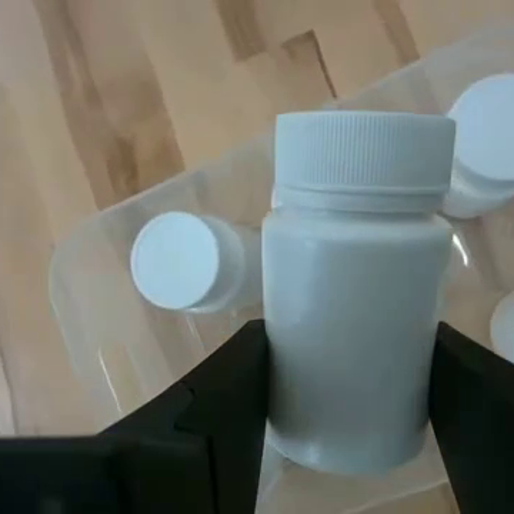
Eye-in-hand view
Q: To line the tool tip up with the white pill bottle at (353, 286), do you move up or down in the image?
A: up
